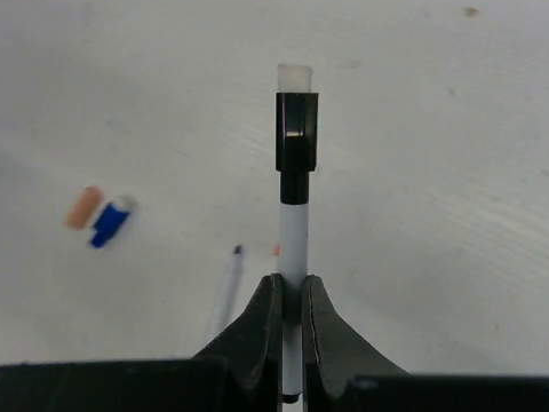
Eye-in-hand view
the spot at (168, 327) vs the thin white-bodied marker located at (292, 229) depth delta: 150 millimetres
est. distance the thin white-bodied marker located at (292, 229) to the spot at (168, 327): 180 millimetres
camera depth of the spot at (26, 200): 331 millimetres
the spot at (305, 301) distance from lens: 115 millimetres
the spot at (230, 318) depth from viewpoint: 271 millimetres
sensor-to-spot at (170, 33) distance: 300 millimetres
